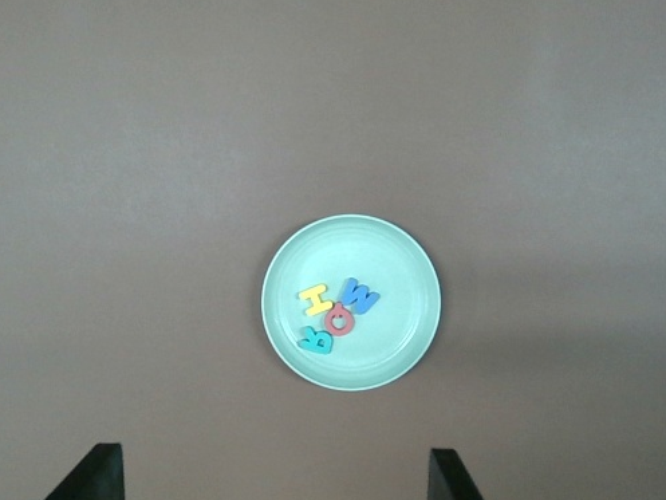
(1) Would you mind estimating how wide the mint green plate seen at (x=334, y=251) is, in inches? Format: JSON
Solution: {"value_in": 7.8}
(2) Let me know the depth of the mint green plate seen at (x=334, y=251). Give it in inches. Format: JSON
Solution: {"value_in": 23.5}
